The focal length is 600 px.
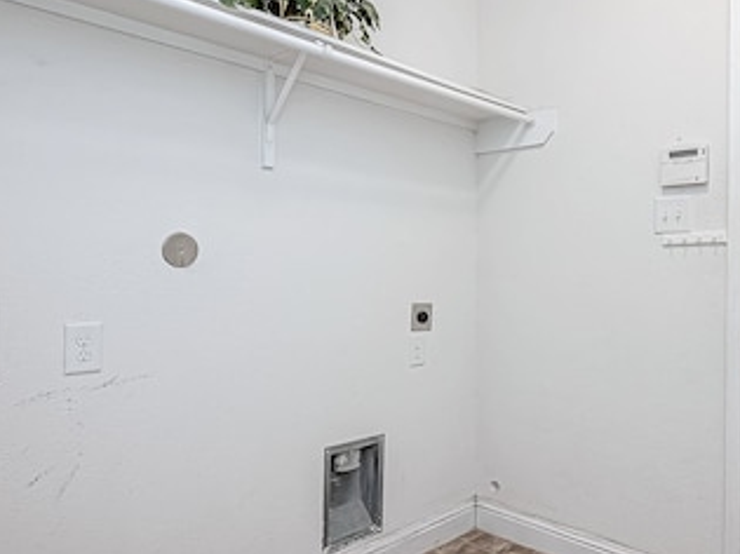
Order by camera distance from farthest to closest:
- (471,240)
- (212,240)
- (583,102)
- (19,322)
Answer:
(471,240)
(583,102)
(212,240)
(19,322)

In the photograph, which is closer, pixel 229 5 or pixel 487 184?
pixel 229 5

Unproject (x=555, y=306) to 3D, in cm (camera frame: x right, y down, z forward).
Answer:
(79, 12, 240)

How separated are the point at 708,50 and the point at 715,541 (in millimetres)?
1706

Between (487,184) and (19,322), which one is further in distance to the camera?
(487,184)

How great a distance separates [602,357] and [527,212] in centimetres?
69

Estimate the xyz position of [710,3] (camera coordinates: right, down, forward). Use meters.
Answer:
(1.19, -0.96, 1.91)

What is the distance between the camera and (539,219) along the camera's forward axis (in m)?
2.46

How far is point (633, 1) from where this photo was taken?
2135 millimetres

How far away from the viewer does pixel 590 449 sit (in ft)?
7.49

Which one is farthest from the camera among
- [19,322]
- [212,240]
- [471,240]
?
[471,240]

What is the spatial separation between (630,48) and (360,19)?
1022mm

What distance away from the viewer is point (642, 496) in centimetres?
212

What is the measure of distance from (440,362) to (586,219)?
2.83 ft

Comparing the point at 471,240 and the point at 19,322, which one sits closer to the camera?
the point at 19,322

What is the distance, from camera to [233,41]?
187 centimetres

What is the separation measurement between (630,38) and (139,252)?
1858 millimetres

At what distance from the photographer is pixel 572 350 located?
234cm

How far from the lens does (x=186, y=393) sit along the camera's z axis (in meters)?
1.88

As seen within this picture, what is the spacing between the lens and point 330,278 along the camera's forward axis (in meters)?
2.20

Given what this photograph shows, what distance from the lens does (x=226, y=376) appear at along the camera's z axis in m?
1.96

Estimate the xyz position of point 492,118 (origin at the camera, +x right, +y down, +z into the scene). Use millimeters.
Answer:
(564, -710, 2609)

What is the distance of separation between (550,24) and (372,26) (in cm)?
81
